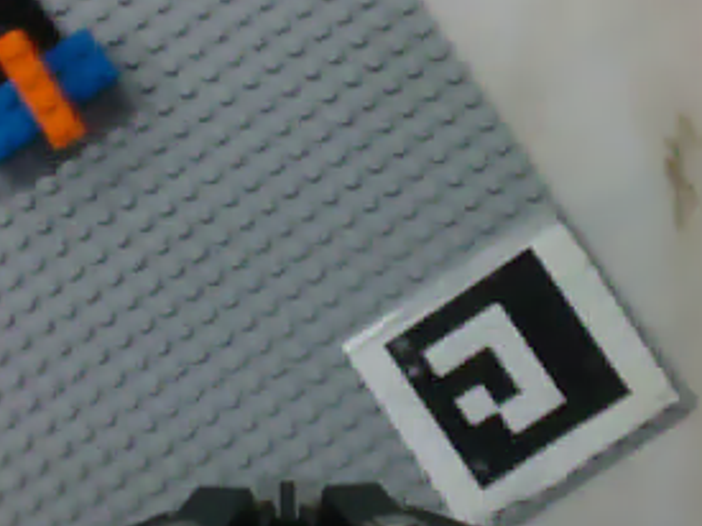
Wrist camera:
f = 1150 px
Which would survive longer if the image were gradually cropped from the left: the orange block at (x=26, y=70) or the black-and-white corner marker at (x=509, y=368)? the black-and-white corner marker
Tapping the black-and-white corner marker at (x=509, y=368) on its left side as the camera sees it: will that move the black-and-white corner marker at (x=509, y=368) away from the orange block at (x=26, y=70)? yes
